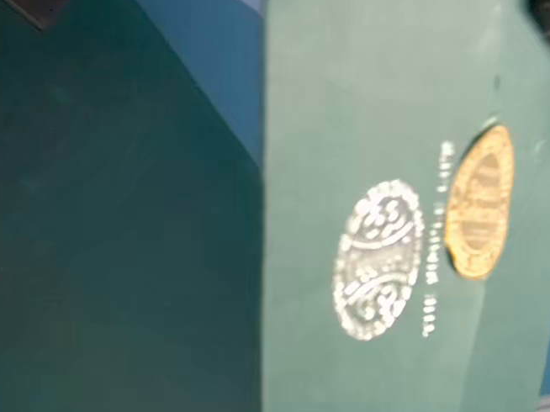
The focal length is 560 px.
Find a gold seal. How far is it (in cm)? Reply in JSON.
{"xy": [482, 188], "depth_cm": 9.5}
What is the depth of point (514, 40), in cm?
9.2
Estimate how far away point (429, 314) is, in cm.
9.1
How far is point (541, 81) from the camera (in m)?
0.102
